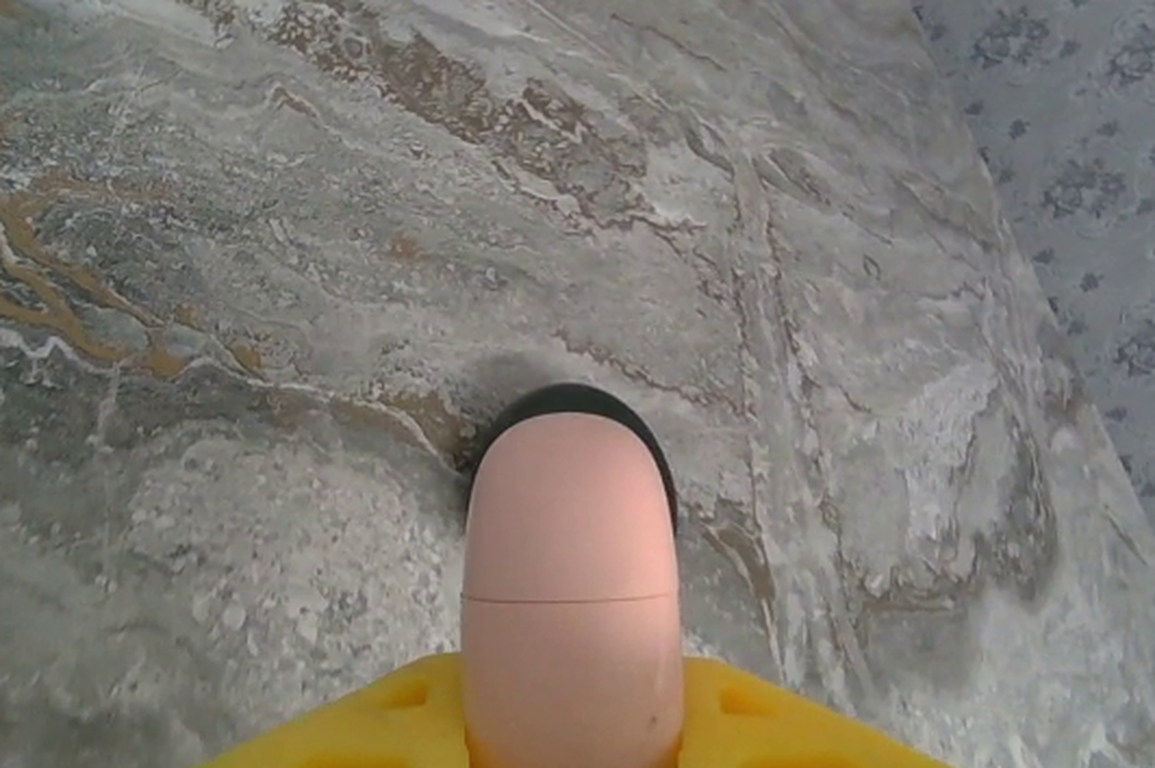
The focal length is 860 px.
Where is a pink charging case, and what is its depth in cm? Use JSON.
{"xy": [572, 675], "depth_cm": 7.0}
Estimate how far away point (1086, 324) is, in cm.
57.0
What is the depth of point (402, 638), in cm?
15.7
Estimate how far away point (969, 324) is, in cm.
41.4
